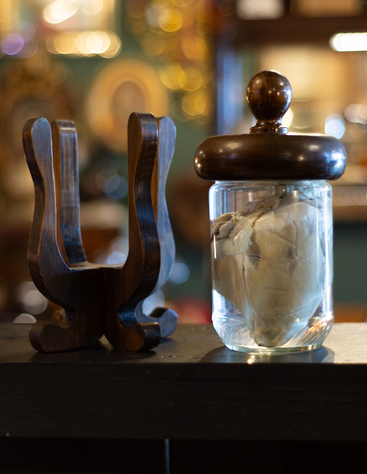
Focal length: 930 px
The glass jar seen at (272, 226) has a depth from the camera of 66.0 centimeters.
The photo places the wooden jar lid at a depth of 66.3 centimeters.
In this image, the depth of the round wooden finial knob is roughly 68.4 centimeters.
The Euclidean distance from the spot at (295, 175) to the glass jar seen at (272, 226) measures 4.2 centimeters.
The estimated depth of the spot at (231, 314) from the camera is 69.4 centimeters.
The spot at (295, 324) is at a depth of 67.4 centimeters.
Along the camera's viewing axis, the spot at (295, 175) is 66.9 centimeters out.
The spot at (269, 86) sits 68.3 centimeters from the camera.
